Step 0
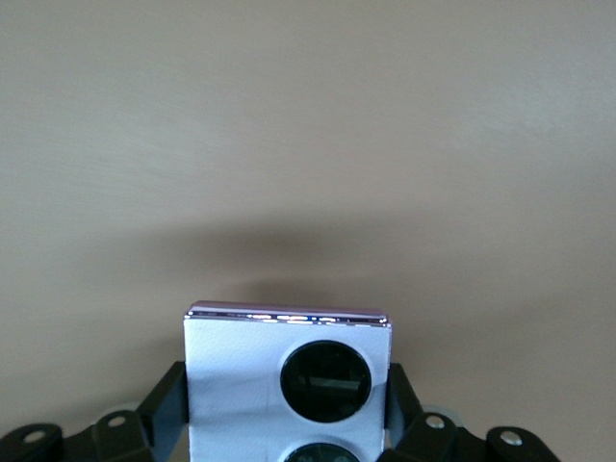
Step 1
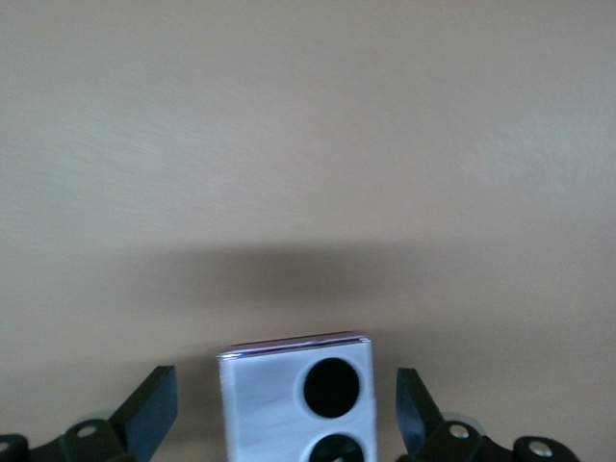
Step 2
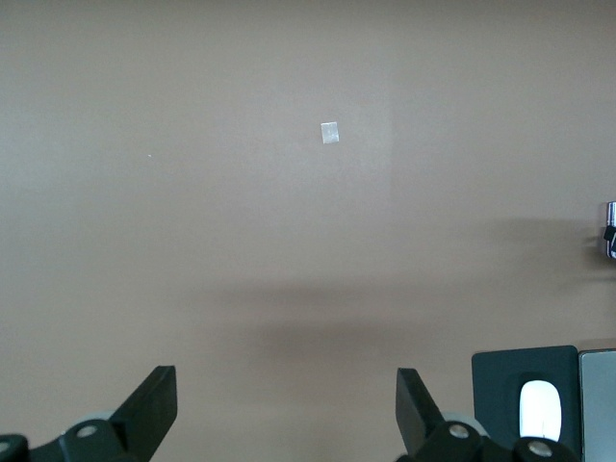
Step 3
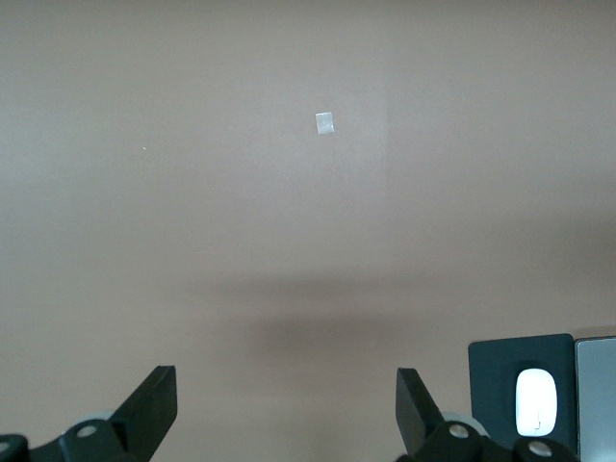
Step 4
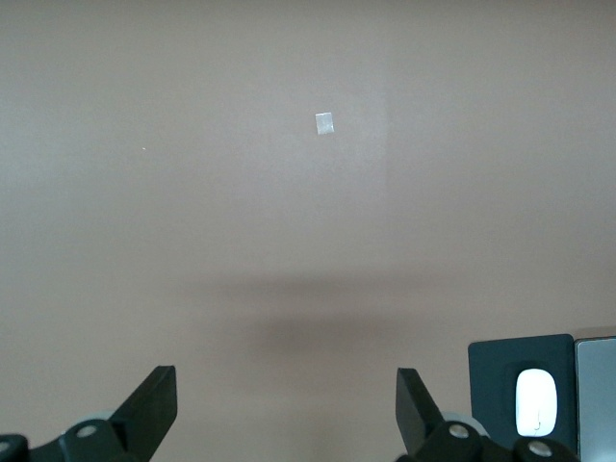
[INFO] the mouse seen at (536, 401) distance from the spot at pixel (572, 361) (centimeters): 8.5
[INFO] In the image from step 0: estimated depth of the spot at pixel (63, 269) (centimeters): 19.8
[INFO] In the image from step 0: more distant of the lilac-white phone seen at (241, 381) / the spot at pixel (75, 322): spot at pixel (75, 322)
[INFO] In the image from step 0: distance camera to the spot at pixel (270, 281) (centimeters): 22.5
